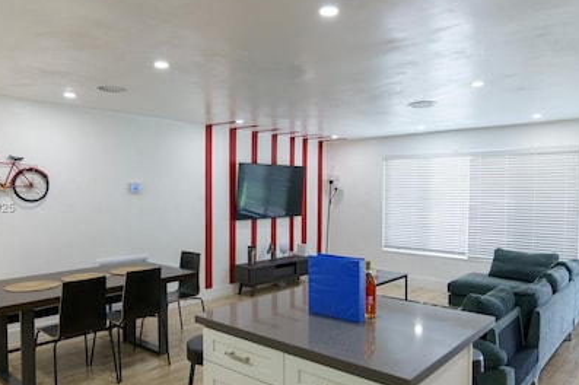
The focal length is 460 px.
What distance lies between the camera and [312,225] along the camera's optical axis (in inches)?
326

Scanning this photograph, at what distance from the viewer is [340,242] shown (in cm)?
838

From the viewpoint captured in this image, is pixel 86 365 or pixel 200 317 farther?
pixel 86 365

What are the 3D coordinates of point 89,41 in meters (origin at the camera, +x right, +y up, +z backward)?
(-1.23, 0.93, -2.87)

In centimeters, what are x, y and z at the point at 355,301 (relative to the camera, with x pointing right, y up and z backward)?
(32, -53, -220)

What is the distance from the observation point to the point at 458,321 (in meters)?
2.22

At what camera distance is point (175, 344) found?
4551 mm

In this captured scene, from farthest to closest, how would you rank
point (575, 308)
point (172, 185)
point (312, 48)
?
1. point (172, 185)
2. point (575, 308)
3. point (312, 48)

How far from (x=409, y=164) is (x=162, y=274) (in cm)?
460

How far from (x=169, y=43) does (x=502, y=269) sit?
15.2 feet

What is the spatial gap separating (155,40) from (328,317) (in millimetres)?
1932

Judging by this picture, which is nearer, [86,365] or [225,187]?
[86,365]

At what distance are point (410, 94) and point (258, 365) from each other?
3.07 m

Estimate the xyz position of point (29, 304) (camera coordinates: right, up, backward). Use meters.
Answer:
(-1.90, -0.82, -3.35)

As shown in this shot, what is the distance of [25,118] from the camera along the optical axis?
471 cm

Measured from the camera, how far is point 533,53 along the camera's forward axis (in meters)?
3.05

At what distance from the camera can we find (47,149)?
487 centimetres

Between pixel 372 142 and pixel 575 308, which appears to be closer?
pixel 575 308

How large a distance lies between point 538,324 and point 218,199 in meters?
4.40

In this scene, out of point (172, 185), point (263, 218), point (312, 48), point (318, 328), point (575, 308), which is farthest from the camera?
point (263, 218)

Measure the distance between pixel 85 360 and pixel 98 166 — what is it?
218 centimetres

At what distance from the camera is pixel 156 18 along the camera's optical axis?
2484 mm

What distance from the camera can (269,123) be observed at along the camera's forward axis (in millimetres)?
6083
